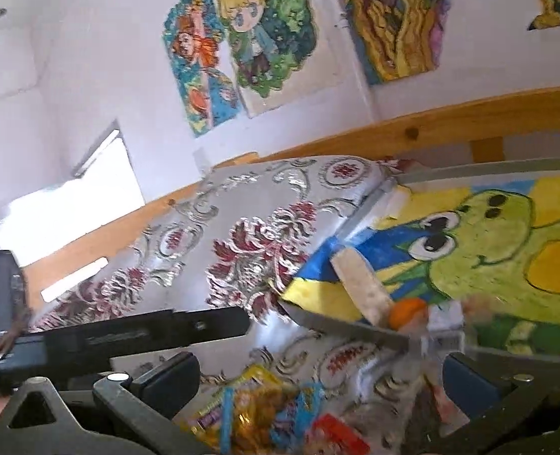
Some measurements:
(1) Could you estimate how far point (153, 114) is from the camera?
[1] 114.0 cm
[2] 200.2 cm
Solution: 1
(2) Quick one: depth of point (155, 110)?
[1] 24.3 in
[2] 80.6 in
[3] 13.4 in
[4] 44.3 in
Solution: 4
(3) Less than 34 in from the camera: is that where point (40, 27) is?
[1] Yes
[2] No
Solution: 2
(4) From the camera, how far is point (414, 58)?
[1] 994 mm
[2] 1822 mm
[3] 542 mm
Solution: 3
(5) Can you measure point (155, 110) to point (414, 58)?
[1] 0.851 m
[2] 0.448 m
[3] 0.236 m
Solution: 1
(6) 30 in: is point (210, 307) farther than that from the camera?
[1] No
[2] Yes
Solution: 1
